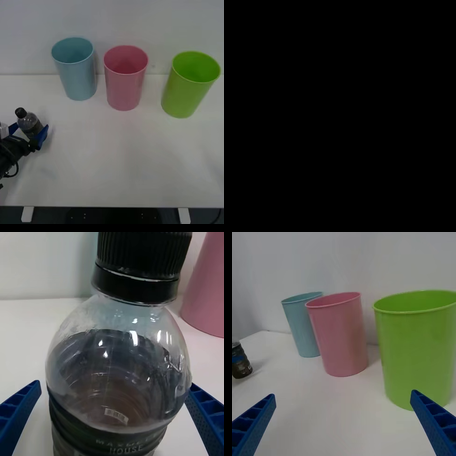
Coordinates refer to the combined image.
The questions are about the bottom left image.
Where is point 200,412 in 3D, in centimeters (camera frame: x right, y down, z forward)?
(5.4, 4.2, 11.4)

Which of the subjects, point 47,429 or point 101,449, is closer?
point 101,449

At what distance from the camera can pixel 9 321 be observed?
0.326 metres

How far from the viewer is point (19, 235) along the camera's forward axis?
1.095ft

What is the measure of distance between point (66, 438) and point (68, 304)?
0.352 metres

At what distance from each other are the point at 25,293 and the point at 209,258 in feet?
1.256

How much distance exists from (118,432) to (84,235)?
39.7 centimetres

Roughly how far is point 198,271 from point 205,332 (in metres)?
0.125

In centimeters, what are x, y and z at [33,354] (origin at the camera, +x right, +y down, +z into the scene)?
(-11.5, 1.4, 26.7)

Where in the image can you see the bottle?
[116, 369]

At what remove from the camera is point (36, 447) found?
171 mm

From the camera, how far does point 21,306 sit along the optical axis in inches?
14.77

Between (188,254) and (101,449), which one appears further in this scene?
(188,254)

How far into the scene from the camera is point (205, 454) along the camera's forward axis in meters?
0.181

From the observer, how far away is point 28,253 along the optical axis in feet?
1.168

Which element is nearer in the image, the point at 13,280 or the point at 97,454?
the point at 97,454

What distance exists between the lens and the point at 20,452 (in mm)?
167

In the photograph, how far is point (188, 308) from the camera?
0.397m
